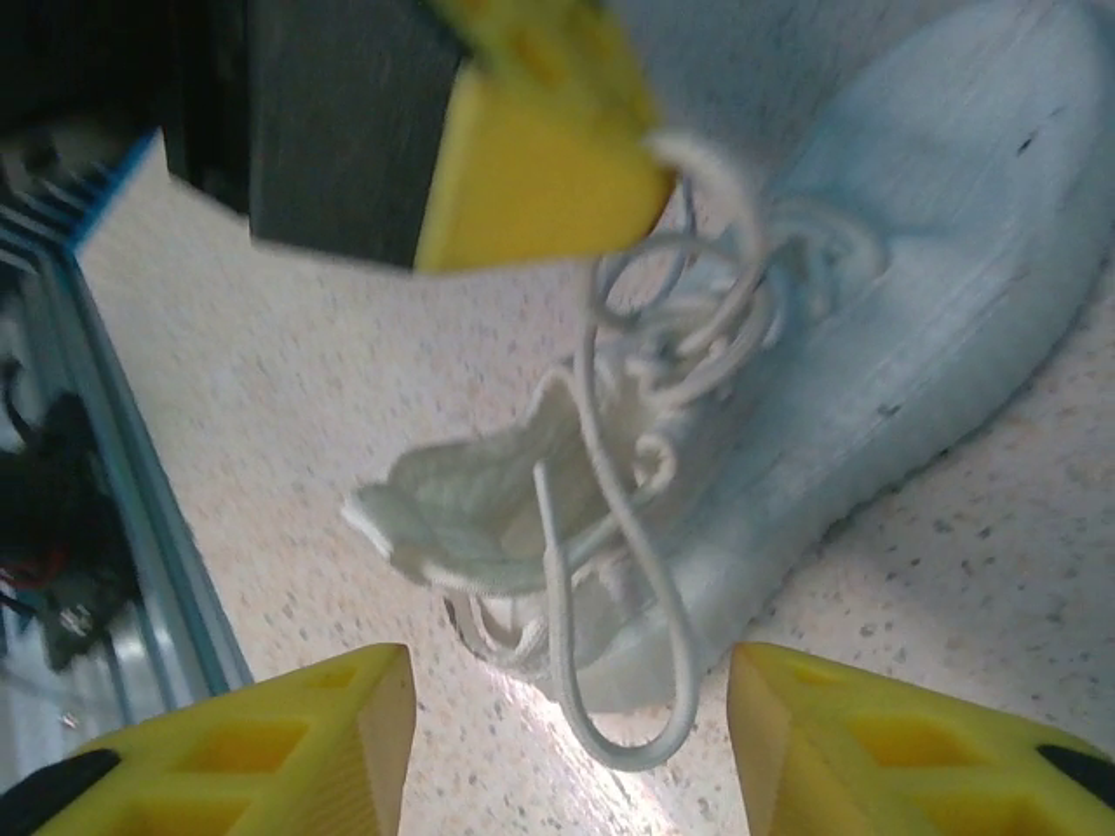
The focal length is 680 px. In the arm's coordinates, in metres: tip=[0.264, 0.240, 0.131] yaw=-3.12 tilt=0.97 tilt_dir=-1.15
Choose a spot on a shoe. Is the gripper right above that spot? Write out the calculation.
Shoe: at (877, 296)
Going straight down, the gripper lands at: (783, 695)
Offset right in the picture ≈ 0.046 m
Offset up in the picture ≈ 0.095 m
Picture right, in the arm's axes = (cos(yaw), sin(yaw)) = (cos(-3.12), sin(-3.12)) = (-1.000, -0.022)
Picture up, in the arm's axes = (-sin(yaw), cos(yaw)) = (0.022, -1.000)
Move = offset right * picture right + offset up * picture up = 0.046 * (-1.000, -0.022) + 0.095 * (0.022, -1.000) = (-0.044, -0.096) m
New position = tip + move = (0.264, 0.240) + (-0.044, -0.096) = (0.220, 0.144) m
Distance to move = sqrt((-0.044)^2 + (-0.096)^2) = 0.106 m
Lined up (within 0.02 m)? 0.106 >= 0.02, so no
